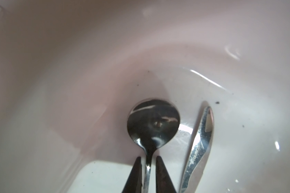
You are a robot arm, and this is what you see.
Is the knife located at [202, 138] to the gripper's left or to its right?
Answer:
Right.
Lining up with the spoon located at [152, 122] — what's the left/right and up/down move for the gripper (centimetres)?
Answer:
Right 0.3 centimeters, then up 3.4 centimeters.
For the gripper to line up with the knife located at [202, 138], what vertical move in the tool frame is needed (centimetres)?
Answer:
Up 1.9 centimeters.
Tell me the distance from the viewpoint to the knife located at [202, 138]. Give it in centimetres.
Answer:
8.9 centimeters.
